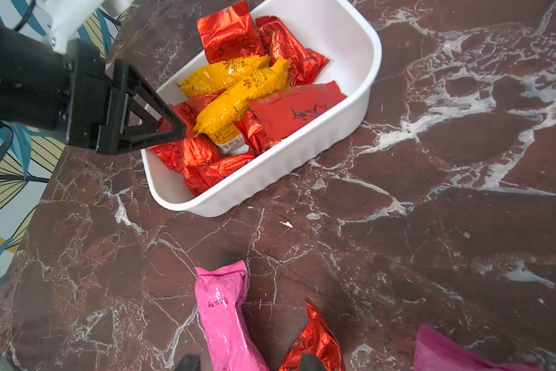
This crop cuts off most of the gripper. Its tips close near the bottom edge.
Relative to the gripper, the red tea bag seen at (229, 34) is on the left.
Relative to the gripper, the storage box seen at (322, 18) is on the right.
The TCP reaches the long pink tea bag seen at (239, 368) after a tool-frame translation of 1 centimetre left, 11 centimetres down and 8 centimetres forward.
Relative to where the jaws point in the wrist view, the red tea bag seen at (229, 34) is 13 centimetres up.
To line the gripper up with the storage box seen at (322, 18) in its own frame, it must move 14 centimetres up.
